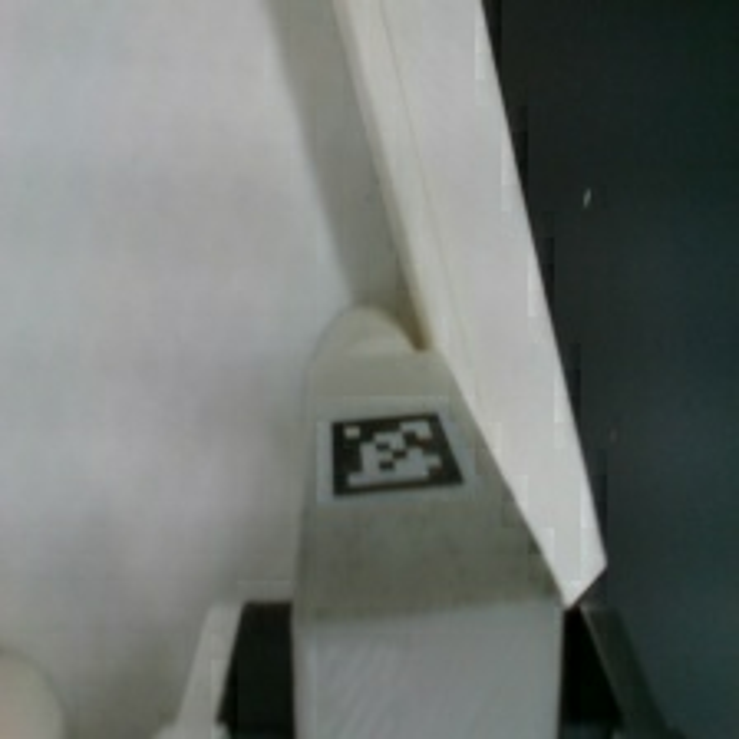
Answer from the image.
[INFO] depth of the spot at pixel (578, 522): 131 mm
[INFO] the spot at pixel (569, 489) range from camera: 129 mm
[INFO] the spot at pixel (64, 196) depth value: 131 mm
